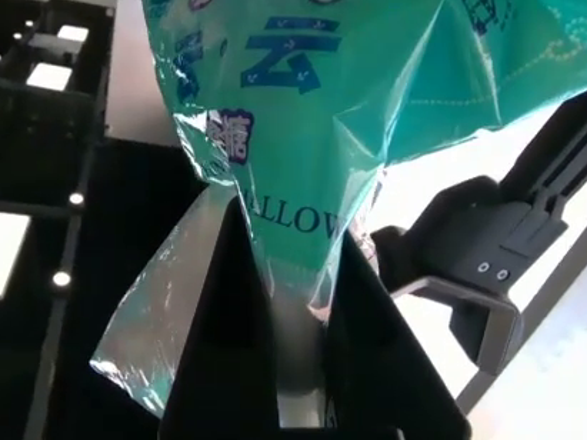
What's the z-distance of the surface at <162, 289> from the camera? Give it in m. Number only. 0.126
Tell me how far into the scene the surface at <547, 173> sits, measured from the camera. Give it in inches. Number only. 13.2
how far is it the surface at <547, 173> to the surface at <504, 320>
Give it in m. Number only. 0.122
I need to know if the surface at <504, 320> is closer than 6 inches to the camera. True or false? false
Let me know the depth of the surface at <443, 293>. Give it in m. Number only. 0.369
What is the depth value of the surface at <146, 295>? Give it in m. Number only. 0.129
